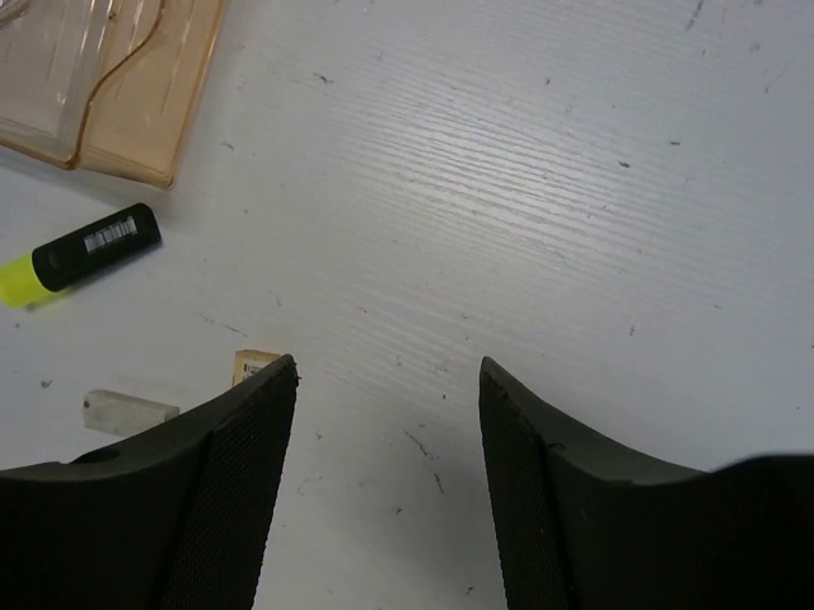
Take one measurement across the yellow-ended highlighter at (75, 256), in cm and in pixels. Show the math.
Physical span ≈ 2.6 cm
Endpoints: (65, 235), (86, 277)
Span in pixels = sqrt((86 - 65)^2 + (277 - 235)^2) = 47 px
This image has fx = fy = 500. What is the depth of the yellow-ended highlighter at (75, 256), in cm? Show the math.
Depth = focal length * physical span / span in pixels = 500 * 2.6 / 47 = 27.7 cm
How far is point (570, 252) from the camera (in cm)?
22.5
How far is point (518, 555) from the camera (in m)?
0.097
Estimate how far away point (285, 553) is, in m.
0.266
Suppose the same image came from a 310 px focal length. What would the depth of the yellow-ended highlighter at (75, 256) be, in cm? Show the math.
Depth = focal length * physical span / span in pixels = 310 * 2.6 / 47 = 17.1 cm
